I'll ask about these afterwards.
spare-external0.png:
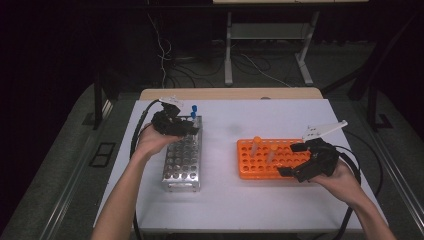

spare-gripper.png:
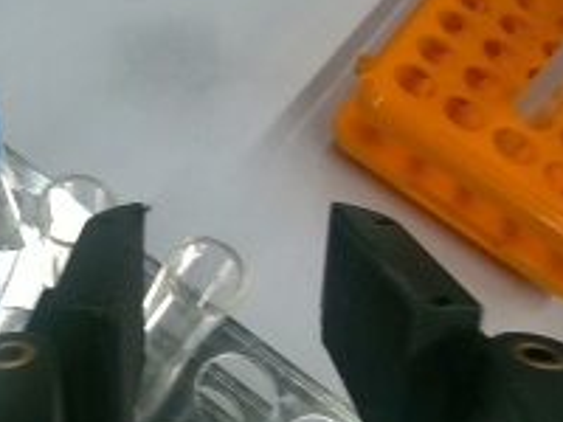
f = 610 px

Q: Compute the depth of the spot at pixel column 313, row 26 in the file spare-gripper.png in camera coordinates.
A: 32.4 centimetres, roughly.
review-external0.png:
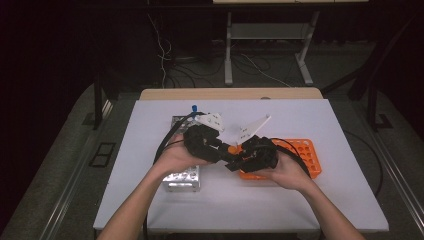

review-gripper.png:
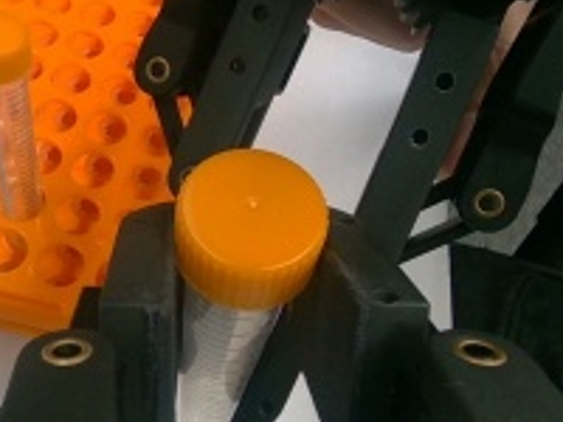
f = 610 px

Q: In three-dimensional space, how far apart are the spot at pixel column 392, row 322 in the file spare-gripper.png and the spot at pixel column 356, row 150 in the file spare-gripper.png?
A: The distance is about 19.0 centimetres.
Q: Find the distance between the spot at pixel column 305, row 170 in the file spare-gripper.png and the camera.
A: About 27.6 centimetres.
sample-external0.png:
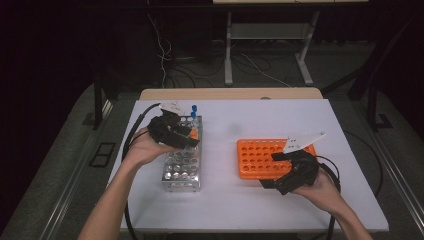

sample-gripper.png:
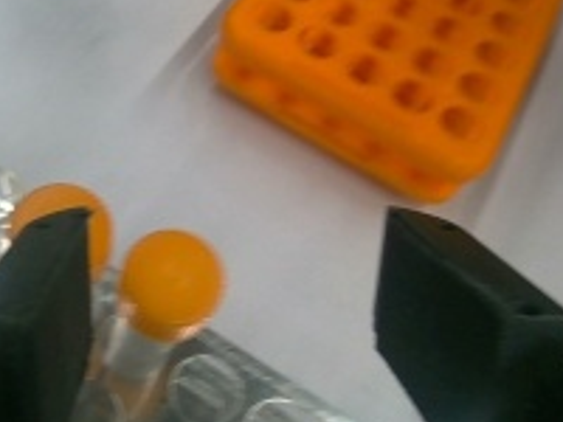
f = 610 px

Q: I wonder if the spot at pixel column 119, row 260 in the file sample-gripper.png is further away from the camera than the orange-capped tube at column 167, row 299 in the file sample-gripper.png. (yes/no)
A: yes
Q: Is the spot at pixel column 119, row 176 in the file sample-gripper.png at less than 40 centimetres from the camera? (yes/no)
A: yes
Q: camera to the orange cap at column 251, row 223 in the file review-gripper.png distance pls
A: I'd estimate 8.5 centimetres.
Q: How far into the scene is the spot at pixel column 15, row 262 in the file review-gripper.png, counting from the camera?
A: The camera is 22.0 centimetres from the spot at pixel column 15, row 262 in the file review-gripper.png.
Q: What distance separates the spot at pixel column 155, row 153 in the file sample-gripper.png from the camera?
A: I'd estimate 27.6 centimetres.
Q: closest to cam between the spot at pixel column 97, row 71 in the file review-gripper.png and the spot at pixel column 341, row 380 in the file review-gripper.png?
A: The spot at pixel column 341, row 380 in the file review-gripper.png is nearer the lens.
